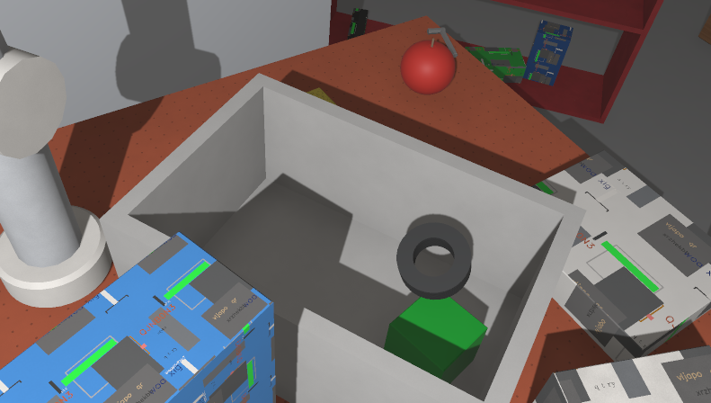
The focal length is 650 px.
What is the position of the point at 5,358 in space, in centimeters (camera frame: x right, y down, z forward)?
(-27.5, 12.3, 51.0)

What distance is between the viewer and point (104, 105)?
1.005m

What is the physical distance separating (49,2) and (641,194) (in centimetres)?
75.6

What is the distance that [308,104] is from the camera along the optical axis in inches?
21.88

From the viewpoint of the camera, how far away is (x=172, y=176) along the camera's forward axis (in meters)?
0.494

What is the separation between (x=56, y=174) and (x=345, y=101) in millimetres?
350

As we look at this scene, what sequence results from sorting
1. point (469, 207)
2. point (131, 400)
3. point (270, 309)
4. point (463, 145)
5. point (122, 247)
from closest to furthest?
point (131, 400) → point (270, 309) → point (122, 247) → point (469, 207) → point (463, 145)

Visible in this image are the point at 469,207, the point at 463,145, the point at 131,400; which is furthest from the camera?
the point at 463,145

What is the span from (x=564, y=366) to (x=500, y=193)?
0.159 metres

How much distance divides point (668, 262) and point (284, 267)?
1.117 ft

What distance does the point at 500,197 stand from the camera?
51.7cm

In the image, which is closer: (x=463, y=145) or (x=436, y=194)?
(x=436, y=194)

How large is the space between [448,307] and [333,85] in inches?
13.86

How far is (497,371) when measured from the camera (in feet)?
1.329

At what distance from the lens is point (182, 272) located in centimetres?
31.4

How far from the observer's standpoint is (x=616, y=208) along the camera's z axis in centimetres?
61.8

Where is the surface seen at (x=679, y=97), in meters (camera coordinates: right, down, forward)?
(0.978, -0.313, 1.973)

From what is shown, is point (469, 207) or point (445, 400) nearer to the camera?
point (445, 400)

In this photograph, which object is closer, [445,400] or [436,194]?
[445,400]

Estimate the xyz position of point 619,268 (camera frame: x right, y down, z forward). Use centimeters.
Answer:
(23.0, 5.8, 57.1)

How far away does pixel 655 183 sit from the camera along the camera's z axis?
171.9cm

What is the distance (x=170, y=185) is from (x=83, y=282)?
121mm

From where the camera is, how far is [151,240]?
449 mm
